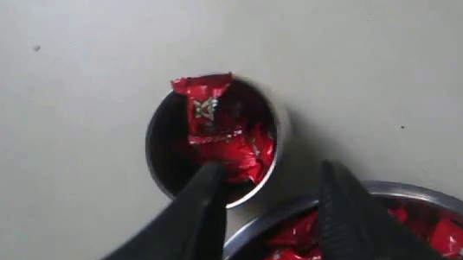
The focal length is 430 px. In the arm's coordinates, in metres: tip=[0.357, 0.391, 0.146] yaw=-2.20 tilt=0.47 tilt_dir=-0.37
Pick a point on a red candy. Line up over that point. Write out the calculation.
Red candy: at (453, 241)
Where the gripper would land: (301, 152)
Error right in the image ≈ 0.087 m
Error up in the image ≈ -0.047 m
Image right, in the arm's axes = (cos(yaw), sin(yaw)) = (cos(-2.20), sin(-2.20)) = (-0.589, -0.808)
Image up, in the arm's axes = (-sin(yaw), cos(yaw)) = (0.808, -0.589)
Move = error right × image right + error up × image up = 0.087 × (-0.589, -0.808) + (-0.047) × (0.808, -0.589) = (-0.089, -0.043) m
Goal = tip + move = (0.357, 0.391) + (-0.089, -0.043) = (0.268, 0.348) m
Length of the move = √((-0.089)² + (-0.043)²) = 0.099 m
Lined up to begin with (within 0.02 m)? 0.099 ≥ 0.02, so no
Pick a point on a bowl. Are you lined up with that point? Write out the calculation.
Bowl: at (171, 170)
Where the gripper would land: (301, 152)
Error right in the image ≈ -0.062 m
Error up in the image ≈ -0.005 m
Image right, in the arm's axes = (cos(yaw), sin(yaw)) = (cos(-2.20), sin(-2.20)) = (-0.589, -0.808)
Image up, in the arm's axes = (-sin(yaw), cos(yaw)) = (0.808, -0.589)
Move = error right × image right + error up × image up = -0.062 × (-0.589, -0.808) + (-0.005) × (0.808, -0.589) = (0.032, 0.053) m
Goal = tip + move = (0.357, 0.391) + (0.032, 0.053) = (0.389, 0.444) m
Length of the move = √(0.032² + 0.053²) = 0.062 m
Lined up (within 0.02 m)? 0.062 ≥ 0.02, so no
